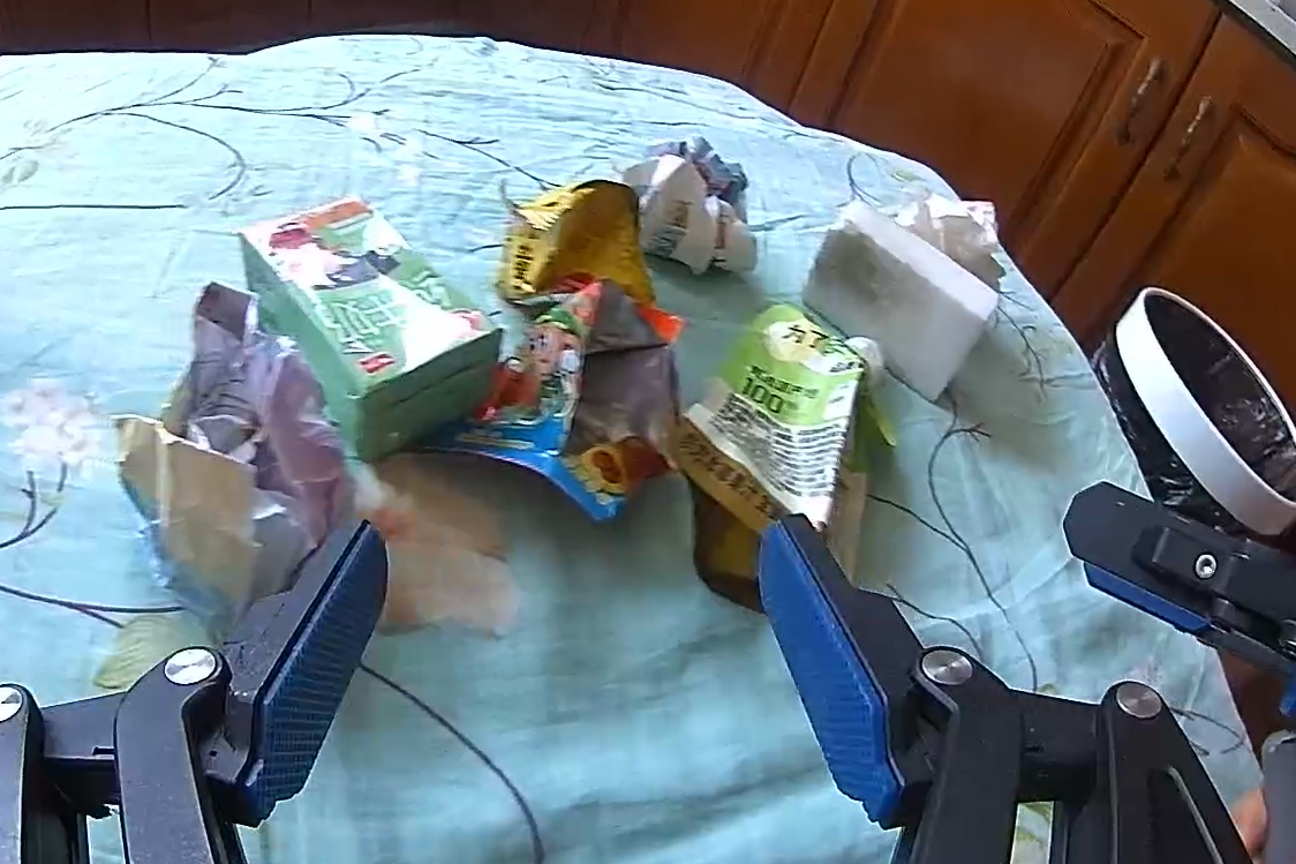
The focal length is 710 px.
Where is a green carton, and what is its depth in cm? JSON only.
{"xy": [399, 350], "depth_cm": 19.0}
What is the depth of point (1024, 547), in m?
0.228
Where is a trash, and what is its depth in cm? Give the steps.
Location: (585, 406)
Endpoints: (517, 354), (651, 476)
Size in the image = √((651 - 517)² + (476 - 354)²) = 181 px
Actual size ≈ 5.5 cm
Distance = focal length × actual size / size in the image = 710 × 5.5 / 181 = 21.6 cm
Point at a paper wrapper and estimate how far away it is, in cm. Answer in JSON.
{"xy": [239, 480], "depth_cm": 13.4}
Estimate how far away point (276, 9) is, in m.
1.272
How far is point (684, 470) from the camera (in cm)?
18.0
